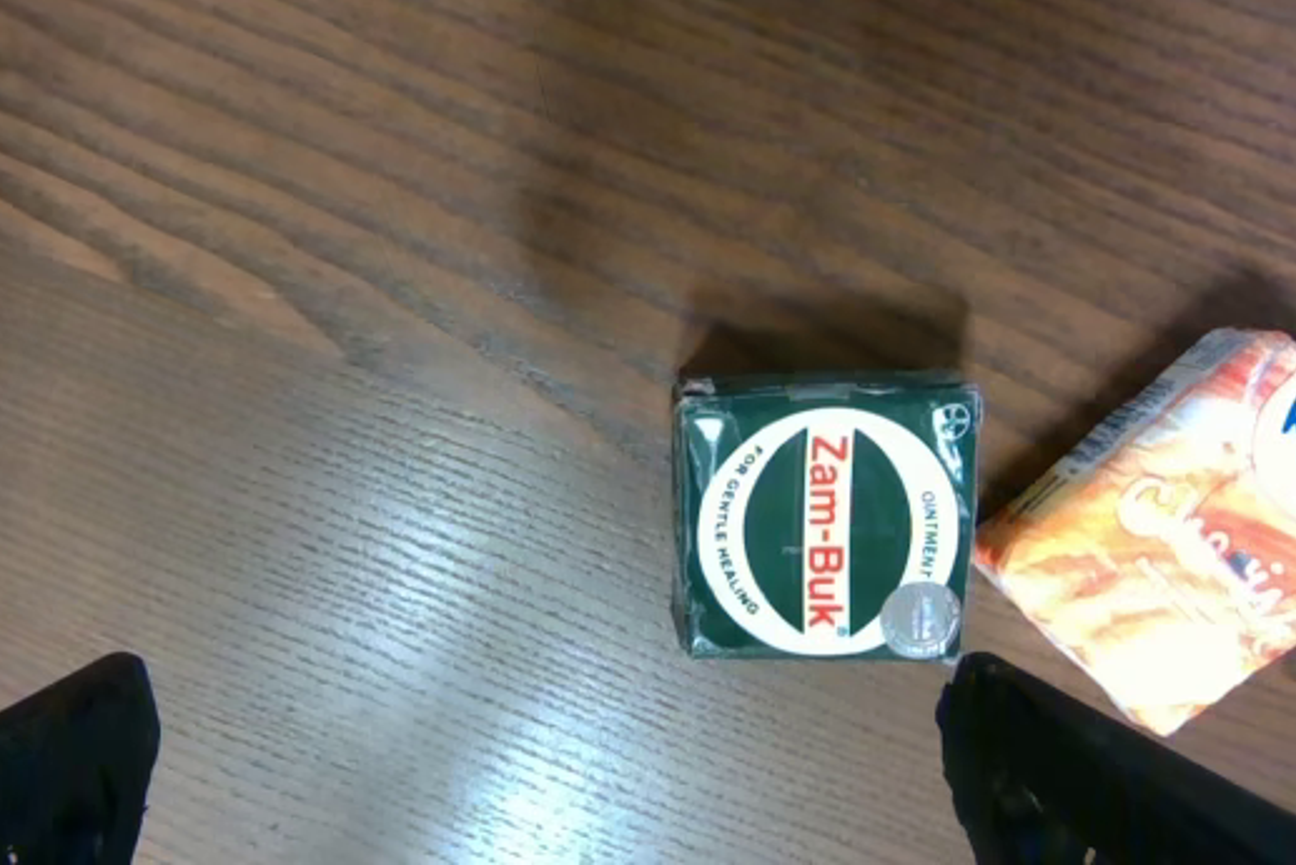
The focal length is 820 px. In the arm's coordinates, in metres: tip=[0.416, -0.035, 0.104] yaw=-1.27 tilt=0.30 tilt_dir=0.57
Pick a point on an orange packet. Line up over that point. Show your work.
Orange packet: at (1161, 552)
Spot straight below the gripper: (573, 475)
Offset right in the image ≈ 0.123 m
Offset up in the image ≈ -0.006 m
Image right, in the arm's axes = (cos(yaw), sin(yaw)) = (cos(-1.27), sin(-1.27)) = (0.296, -0.955)
Image up, in the arm's axes = (-sin(yaw), cos(yaw)) = (0.955, 0.296)
Move = offset right · image right + offset up · image up = 0.123 · (0.296, -0.955) + (-0.006) · (0.955, 0.296) = (0.031, -0.119) m
Goal = tip + move = (0.416, -0.035) + (0.031, -0.119) = (0.447, -0.154) m
Distance to move = √(0.031² + (-0.119)²) = 0.123 m
Lined up before the move (within 0.02 m)? 0.123 ≥ 0.02, so no
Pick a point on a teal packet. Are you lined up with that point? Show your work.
Teal packet: at (825, 460)
Spot straight below the gripper: (573, 475)
Offset right in the image ≈ 0.055 m
Offset up in the image ≈ 0.011 m
Image right, in the arm's axes = (cos(yaw), sin(yaw)) = (cos(-1.27), sin(-1.27)) = (0.296, -0.955)
Image up, in the arm's axes = (-sin(yaw), cos(yaw)) = (0.955, 0.296)
Move = offset right · image right + offset up · image up = 0.055 · (0.296, -0.955) + 0.011 · (0.955, 0.296) = (0.027, -0.049) m
Goal = tip + move = (0.416, -0.035) + (0.027, -0.049) = (0.443, -0.084) m
Distance to move = √(0.027² + (-0.049)²) = 0.056 m
Lined up (within 0.02 m)? 0.056 ≥ 0.02, so no
